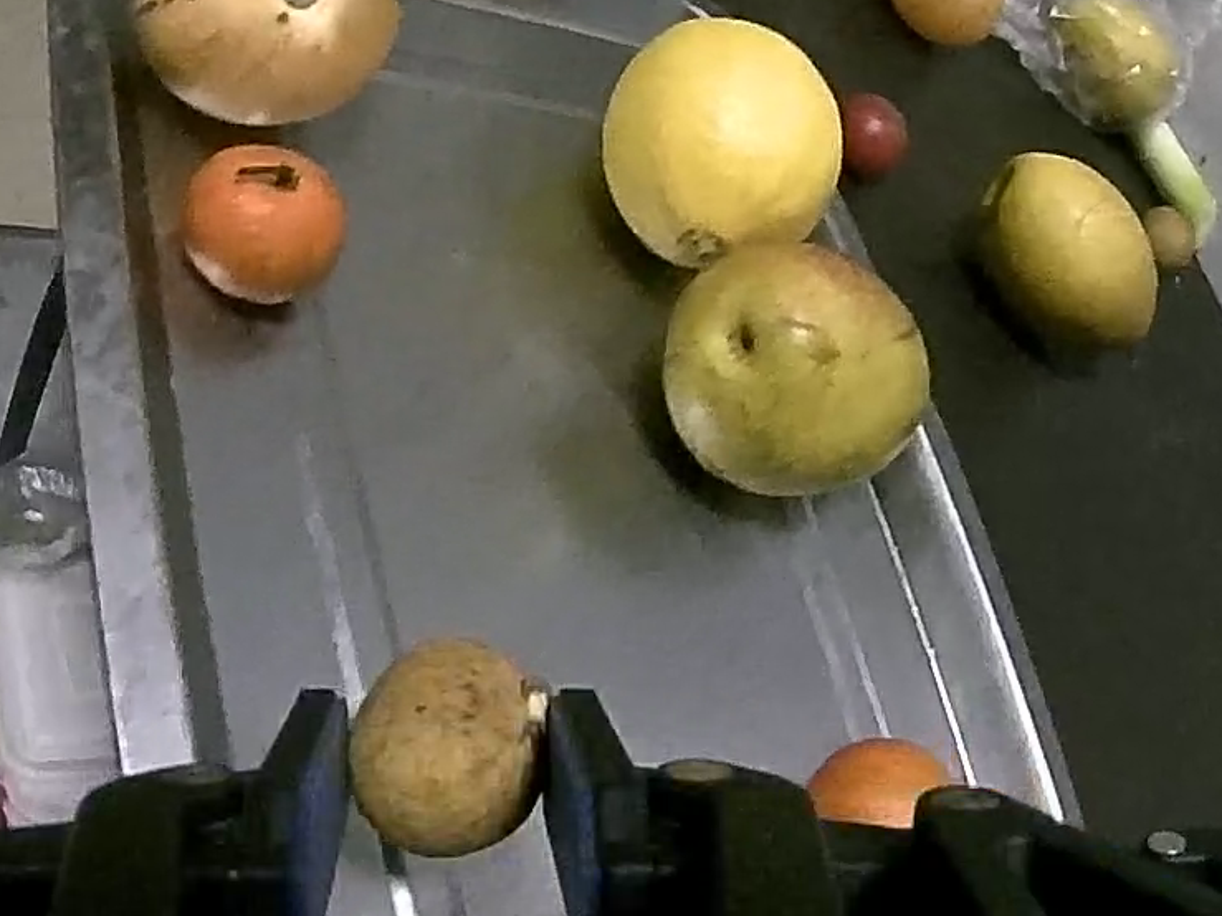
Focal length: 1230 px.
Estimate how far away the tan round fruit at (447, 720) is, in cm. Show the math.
Actual span ≈ 2.7 cm
Opposite edges: (435, 857), (455, 640)
Span in pixels = √((455 − 435)² + (857 − 640)²) = 218 px
Distance from the camera = focal length × actual span / span in pixels = 1230 × 2.7 / 218 = 15.2 cm
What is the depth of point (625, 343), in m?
0.27
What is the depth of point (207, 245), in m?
0.21
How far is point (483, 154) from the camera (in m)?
0.28
